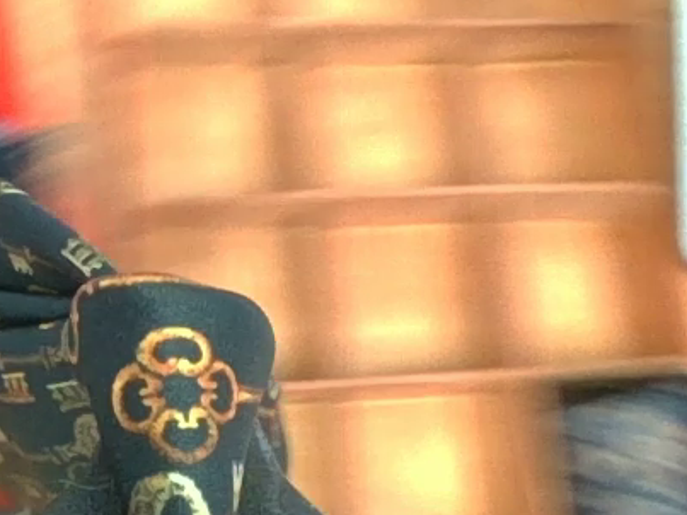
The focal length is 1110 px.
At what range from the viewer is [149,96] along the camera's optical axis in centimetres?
52.8

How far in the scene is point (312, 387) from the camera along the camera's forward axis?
500 mm

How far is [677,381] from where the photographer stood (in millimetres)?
526

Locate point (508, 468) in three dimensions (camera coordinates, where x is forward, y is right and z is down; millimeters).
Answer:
(515, 73, 96)

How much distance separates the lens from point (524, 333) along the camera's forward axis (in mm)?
539

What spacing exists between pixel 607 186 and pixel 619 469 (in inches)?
5.45

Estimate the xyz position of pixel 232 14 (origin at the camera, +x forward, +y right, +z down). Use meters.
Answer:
(0.547, -0.056, -0.120)

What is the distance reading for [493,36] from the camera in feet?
1.879

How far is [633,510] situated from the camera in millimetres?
503

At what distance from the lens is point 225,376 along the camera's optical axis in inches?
3.82

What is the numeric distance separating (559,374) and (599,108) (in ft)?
0.469

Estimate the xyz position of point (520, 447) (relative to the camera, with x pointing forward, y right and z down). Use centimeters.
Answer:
(51.7, 7.8, 8.6)

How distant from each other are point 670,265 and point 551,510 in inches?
5.30

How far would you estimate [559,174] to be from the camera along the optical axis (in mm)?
564

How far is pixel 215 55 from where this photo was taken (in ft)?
1.773

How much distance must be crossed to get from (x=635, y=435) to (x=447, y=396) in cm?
8.3
